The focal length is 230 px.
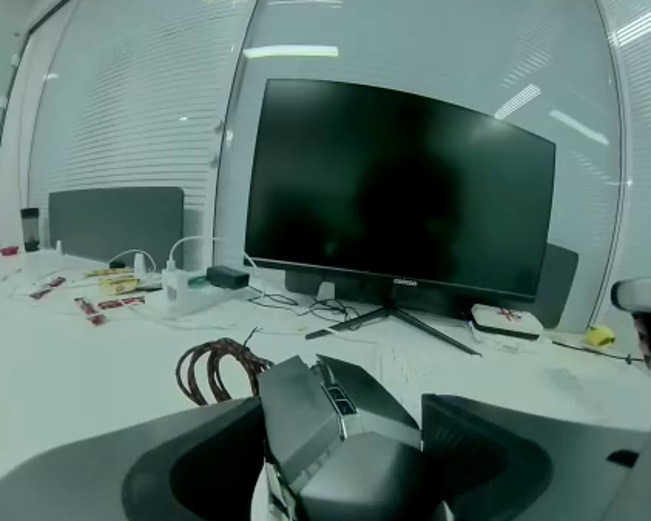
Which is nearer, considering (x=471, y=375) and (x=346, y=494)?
(x=346, y=494)

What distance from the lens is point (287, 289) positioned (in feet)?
1.868

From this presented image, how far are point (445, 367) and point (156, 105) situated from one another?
38.61 inches

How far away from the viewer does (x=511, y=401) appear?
21.9cm

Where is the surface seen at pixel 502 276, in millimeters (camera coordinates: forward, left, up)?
(393, -353, -25)

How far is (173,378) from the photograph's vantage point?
24.1 centimetres

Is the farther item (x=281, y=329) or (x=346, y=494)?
(x=281, y=329)

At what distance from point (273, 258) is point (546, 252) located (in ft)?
2.218

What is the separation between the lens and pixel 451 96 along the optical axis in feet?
1.628

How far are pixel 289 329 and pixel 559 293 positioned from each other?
733 millimetres

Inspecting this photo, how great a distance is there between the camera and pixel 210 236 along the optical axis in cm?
60.7

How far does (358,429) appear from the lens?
0.077 m

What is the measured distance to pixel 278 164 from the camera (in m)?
0.406

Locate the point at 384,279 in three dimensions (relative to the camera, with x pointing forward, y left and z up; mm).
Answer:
(415, -108, -34)

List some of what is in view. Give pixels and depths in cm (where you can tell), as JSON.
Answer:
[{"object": "computer mouse", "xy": [346, 478]}, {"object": "big black monitor", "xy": [398, 199], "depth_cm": 39.6}]

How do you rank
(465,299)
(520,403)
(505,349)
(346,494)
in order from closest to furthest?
(346,494) < (520,403) < (505,349) < (465,299)

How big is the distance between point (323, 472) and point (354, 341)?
34.0 centimetres

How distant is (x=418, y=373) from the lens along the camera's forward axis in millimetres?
264
